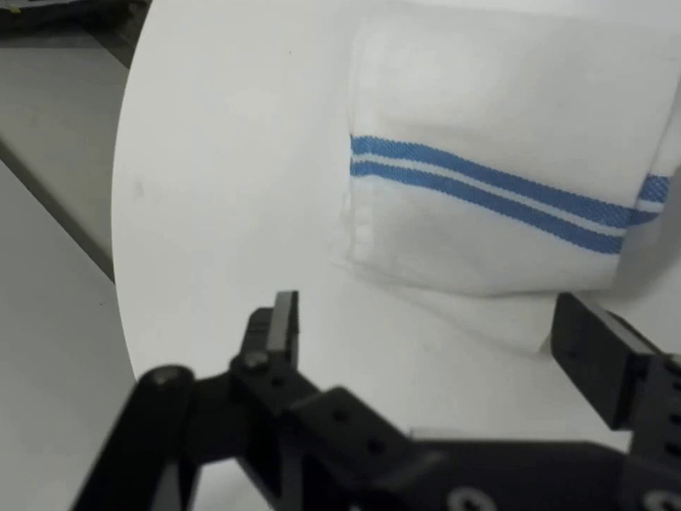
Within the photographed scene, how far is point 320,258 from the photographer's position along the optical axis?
40.2 cm

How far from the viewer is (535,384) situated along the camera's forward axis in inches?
12.70

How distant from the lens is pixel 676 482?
78 mm

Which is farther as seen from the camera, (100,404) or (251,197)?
(100,404)

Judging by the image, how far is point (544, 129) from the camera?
0.225 metres

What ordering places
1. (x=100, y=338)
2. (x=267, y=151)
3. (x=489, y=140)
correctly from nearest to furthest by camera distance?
1. (x=489, y=140)
2. (x=267, y=151)
3. (x=100, y=338)

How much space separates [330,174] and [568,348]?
252 mm

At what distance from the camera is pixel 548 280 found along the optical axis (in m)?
0.254

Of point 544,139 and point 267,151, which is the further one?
point 267,151

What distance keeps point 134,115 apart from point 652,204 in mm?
460

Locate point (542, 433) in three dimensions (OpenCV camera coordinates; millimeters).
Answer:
(126, 112, 329)

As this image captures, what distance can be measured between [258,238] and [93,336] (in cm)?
49.4

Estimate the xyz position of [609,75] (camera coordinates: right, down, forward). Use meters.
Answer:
(0.108, -0.072, 0.212)

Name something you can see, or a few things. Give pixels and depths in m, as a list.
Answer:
- folded blue-striped towel (489,143): 0.241 m

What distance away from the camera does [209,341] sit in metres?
0.515

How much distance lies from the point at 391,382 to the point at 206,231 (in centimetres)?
22.2

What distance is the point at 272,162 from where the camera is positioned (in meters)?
0.412

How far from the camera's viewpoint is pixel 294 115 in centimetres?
38.8
